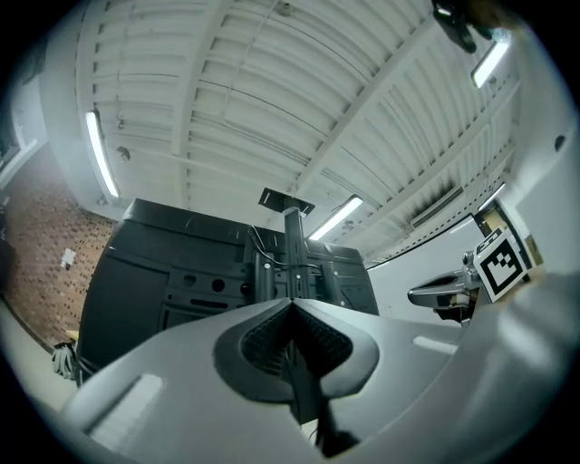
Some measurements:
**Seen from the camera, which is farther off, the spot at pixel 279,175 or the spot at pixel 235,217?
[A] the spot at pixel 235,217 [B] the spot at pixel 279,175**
[A]

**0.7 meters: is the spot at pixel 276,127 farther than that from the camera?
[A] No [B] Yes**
[B]

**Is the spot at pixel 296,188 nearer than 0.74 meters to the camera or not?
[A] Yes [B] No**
[B]

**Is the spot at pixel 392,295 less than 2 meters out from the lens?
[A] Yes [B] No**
[A]

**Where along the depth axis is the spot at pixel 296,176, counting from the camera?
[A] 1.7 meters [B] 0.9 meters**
[A]

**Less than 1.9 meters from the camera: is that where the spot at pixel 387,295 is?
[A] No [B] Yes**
[B]

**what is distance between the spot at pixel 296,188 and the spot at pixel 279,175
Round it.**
0.3 meters

